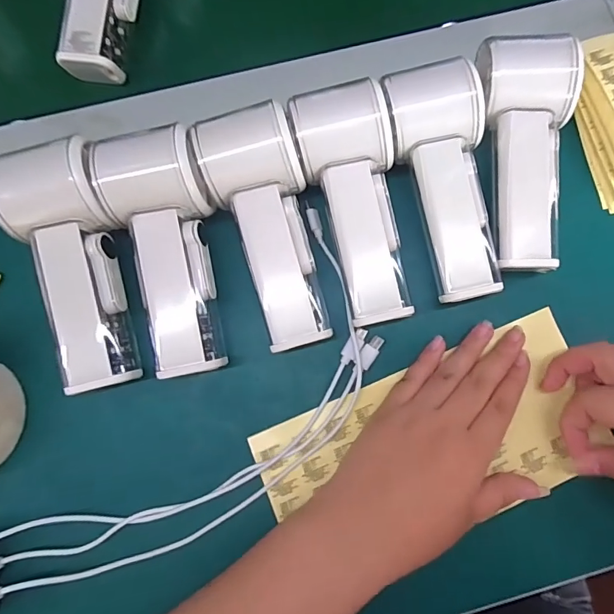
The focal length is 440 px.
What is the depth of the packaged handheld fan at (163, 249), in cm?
27.0
